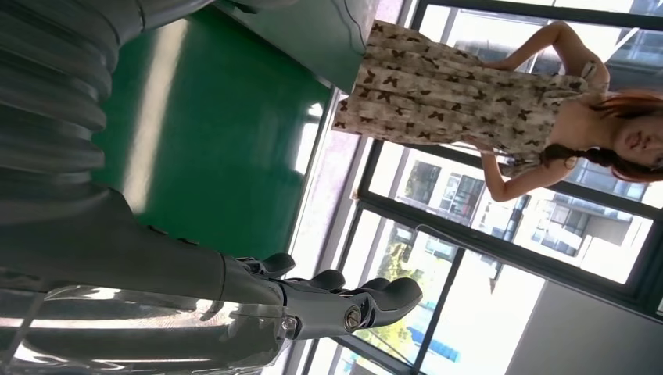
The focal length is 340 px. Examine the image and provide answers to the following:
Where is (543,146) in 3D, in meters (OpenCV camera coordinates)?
(0.649, -0.139, 1.016)

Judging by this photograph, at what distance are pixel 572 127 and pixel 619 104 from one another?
0.118 meters

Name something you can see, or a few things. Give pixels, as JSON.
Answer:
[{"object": "patterned dress", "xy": [460, 101]}]

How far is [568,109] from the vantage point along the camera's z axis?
0.972 meters

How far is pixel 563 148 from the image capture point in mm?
995

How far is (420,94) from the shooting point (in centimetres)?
110.6

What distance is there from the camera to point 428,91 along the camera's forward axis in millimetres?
1097

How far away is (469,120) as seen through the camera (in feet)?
3.555

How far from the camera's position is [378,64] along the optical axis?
1113 mm

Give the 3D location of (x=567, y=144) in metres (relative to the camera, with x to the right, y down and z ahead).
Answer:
(0.702, -0.142, 0.989)

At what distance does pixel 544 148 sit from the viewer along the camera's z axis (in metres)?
1.015

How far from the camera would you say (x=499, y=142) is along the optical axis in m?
1.066
